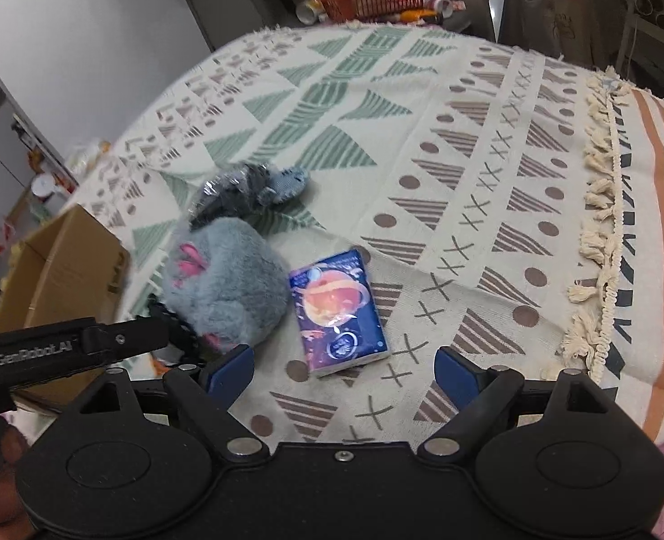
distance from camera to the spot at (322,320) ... 8.1 in.
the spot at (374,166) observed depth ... 11.1 in.
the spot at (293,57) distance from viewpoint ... 17.8 in.
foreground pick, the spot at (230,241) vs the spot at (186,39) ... The spot at (230,241).
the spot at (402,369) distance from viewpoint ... 7.7 in.
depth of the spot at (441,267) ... 8.7 in.
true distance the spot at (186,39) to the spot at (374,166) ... 62.1 in.
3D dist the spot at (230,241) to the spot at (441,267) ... 5.5 in.
